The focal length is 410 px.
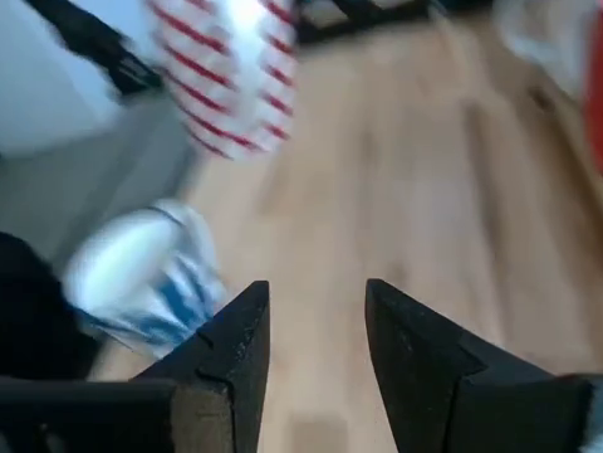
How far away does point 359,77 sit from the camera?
53.3 cm

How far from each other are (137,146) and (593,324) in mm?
2688

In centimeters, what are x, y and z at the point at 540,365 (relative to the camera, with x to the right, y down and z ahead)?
(13.9, 8.1, 24.4)

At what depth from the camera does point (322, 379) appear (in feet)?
0.908

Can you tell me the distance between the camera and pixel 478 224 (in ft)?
1.063

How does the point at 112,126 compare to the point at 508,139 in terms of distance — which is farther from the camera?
the point at 112,126

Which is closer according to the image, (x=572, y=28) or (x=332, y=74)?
(x=572, y=28)

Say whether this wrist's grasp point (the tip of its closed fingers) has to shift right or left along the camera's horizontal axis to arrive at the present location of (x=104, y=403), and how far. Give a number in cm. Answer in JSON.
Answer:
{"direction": "left", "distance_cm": 2.2}

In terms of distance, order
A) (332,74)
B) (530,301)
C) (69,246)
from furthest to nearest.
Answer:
(69,246) → (332,74) → (530,301)

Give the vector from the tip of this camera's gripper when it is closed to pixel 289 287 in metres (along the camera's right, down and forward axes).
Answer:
(-0.015, 0.032, 0.229)

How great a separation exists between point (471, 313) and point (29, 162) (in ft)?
11.453

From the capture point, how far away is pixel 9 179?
2.880 meters

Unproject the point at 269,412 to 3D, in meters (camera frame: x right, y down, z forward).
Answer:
(-0.022, 0.124, 0.272)

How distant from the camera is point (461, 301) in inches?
11.24

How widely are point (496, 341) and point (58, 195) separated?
276.8 cm

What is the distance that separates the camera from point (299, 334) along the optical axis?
306 millimetres

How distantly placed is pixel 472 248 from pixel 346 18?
467 millimetres

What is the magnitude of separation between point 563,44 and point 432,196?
0.460 feet

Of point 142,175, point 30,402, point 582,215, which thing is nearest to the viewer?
point 30,402

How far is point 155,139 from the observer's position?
257.1 cm

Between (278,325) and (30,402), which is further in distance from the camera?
(278,325)

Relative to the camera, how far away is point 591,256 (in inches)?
10.98

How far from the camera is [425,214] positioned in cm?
34.7

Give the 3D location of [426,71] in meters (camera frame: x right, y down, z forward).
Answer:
(0.148, -0.185, 0.494)

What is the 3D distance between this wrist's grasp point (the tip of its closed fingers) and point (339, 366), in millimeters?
188

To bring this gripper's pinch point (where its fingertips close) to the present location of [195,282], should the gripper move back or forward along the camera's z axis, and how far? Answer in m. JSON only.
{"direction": "forward", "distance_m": 0.154}

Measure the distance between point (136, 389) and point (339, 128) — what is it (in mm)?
455
